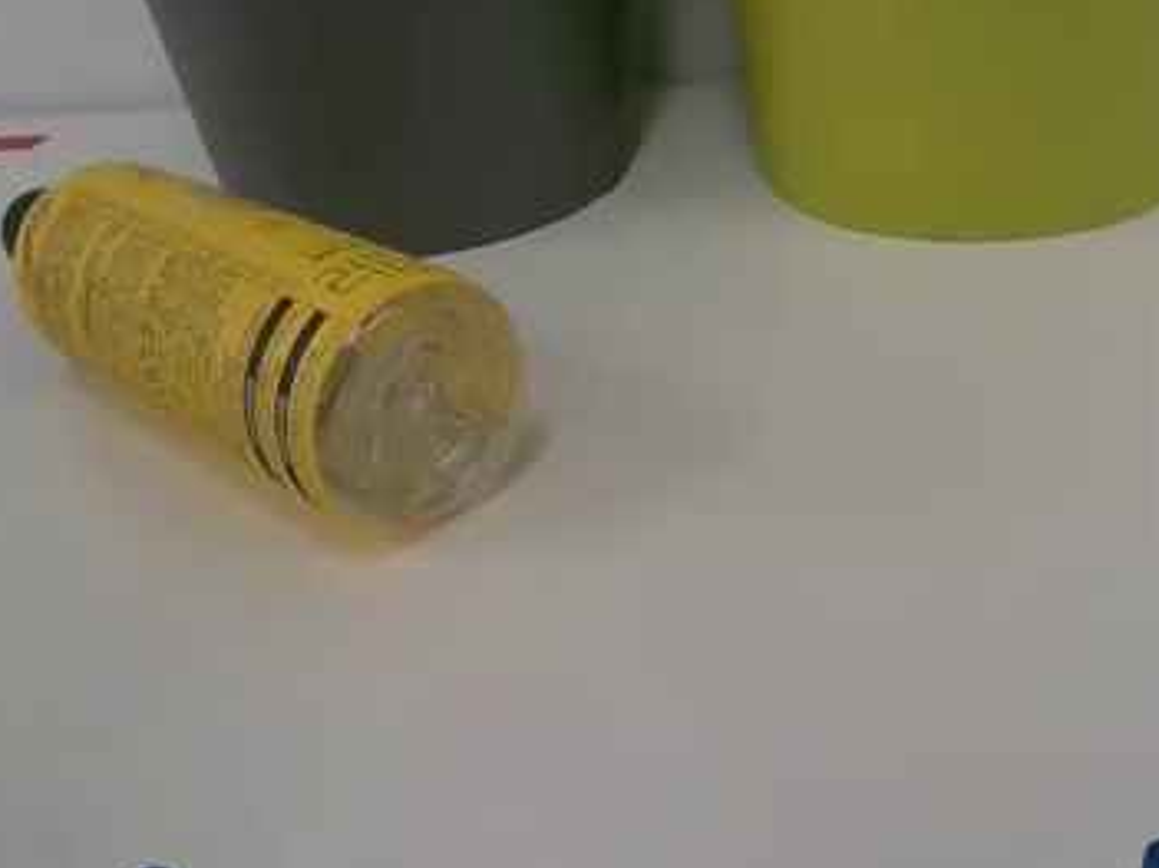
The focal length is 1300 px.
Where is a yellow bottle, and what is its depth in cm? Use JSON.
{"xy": [335, 371], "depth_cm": 27.7}
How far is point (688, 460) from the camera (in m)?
0.332
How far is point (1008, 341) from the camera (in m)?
0.365
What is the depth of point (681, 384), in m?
0.363
